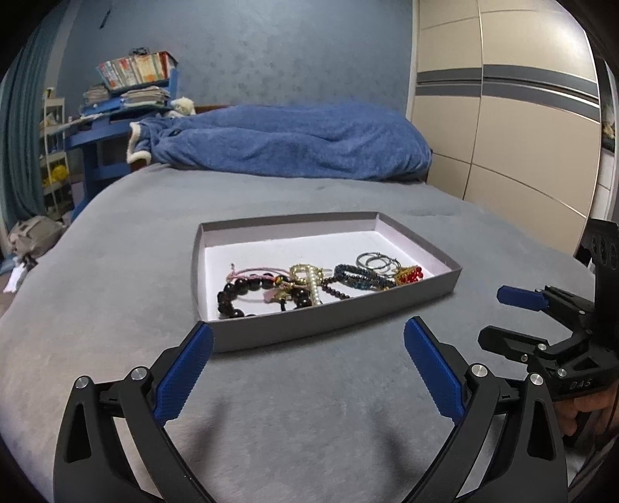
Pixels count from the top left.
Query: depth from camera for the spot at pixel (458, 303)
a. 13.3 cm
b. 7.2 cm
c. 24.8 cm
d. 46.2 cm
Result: c. 24.8 cm
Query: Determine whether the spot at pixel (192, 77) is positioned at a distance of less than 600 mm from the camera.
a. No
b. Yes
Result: a. No
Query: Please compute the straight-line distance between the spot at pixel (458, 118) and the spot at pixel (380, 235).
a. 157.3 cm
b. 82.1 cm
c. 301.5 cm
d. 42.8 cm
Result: a. 157.3 cm
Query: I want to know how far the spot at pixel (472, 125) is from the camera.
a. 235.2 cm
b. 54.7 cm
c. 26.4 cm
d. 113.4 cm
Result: d. 113.4 cm
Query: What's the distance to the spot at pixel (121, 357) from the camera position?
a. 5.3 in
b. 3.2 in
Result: a. 5.3 in
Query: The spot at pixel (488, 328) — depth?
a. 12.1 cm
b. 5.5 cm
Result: a. 12.1 cm
